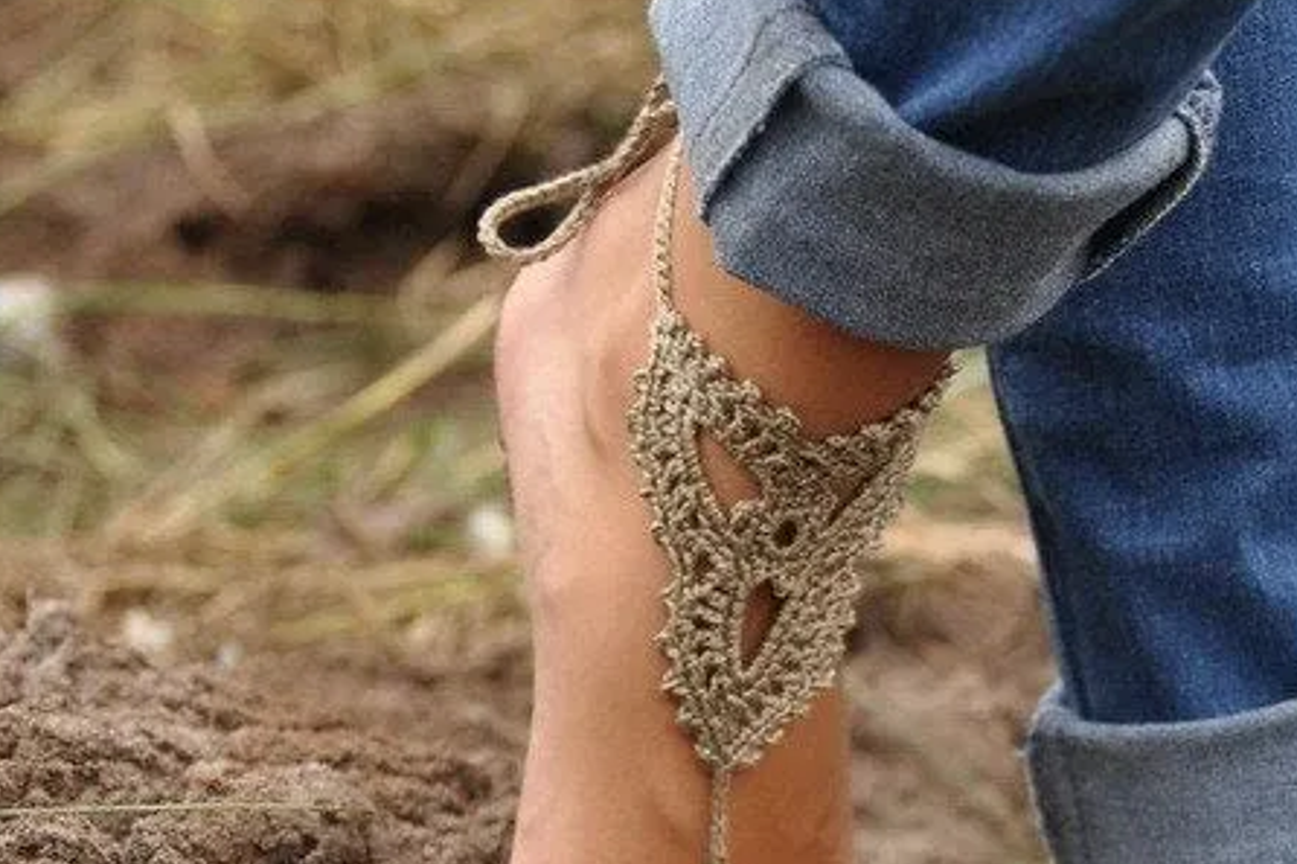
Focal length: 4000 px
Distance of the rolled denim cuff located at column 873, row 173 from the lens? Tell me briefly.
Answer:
Somewhere near 0.771 meters.
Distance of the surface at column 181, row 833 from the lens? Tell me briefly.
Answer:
Somewhere near 0.932 meters.
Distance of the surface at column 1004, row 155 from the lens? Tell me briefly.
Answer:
Somewhere near 0.767 meters.
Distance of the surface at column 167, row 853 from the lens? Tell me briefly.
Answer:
Somewhere near 0.917 meters.
